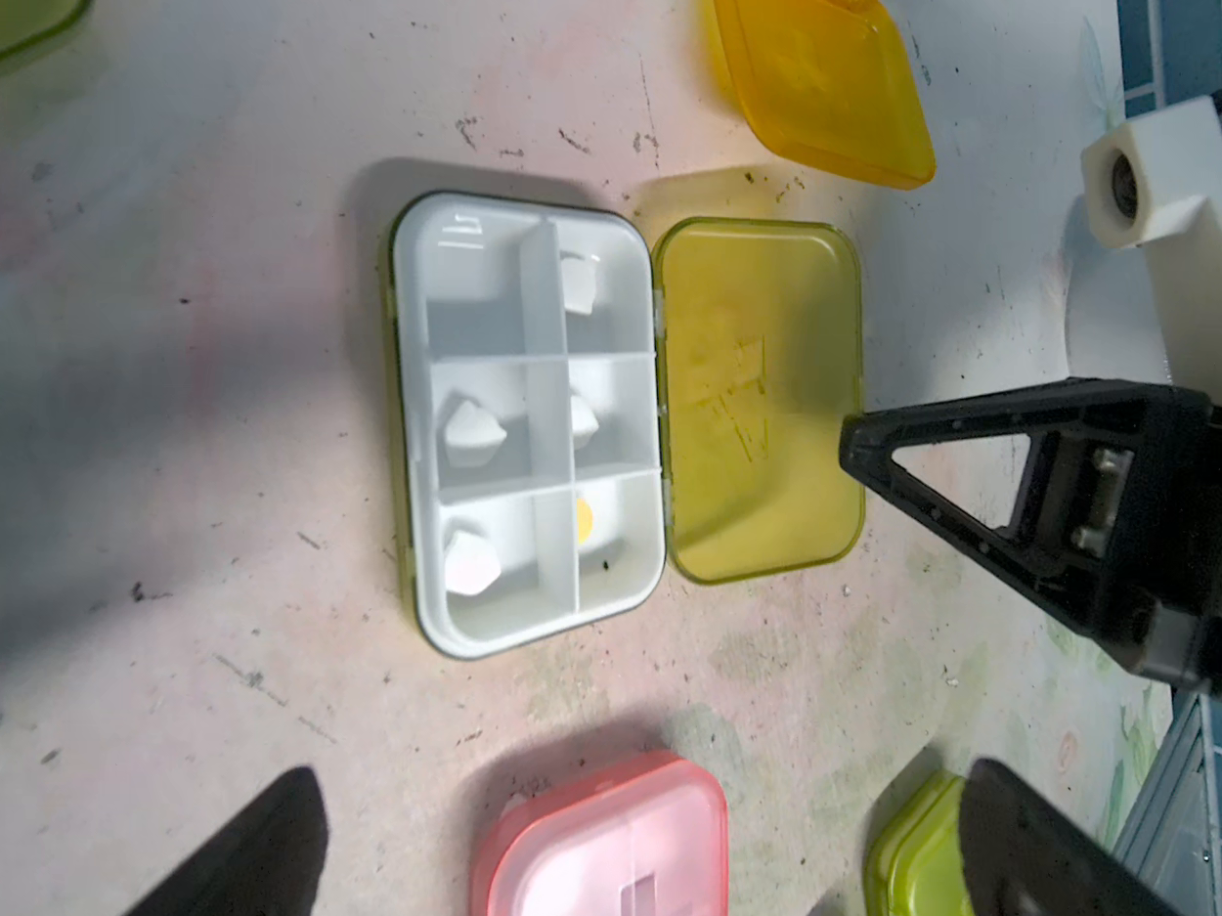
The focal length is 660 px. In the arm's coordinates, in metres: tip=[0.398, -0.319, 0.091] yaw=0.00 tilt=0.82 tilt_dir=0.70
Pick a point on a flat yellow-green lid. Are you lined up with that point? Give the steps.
Flat yellow-green lid: pixel (763, 403)
Spot straight below the gripper: (453, 650)
Error right in the image: about 0.110 m
Error up in the image: about 0.052 m
Image right, in the arm's axes = (cos(yaw), sin(yaw)) = (cos(0.00), sin(0.00)) = (1.000, 0.000)
Image up, in the arm's axes = (-sin(yaw), cos(yaw)) = (0.000, 1.000)
Move = error right * image right + error up * image up = 0.110 * (1.000, 0.000) + 0.052 * (0.000, 1.000) = (0.110, 0.052) m
Goal = tip + move = (0.398, -0.319) + (0.110, 0.052) = (0.508, -0.267) m
Length of the move = sqrt(0.110^2 + 0.052^2) = 0.122 m
Lined up (within 0.02 m)? 0.122 >= 0.02, so no
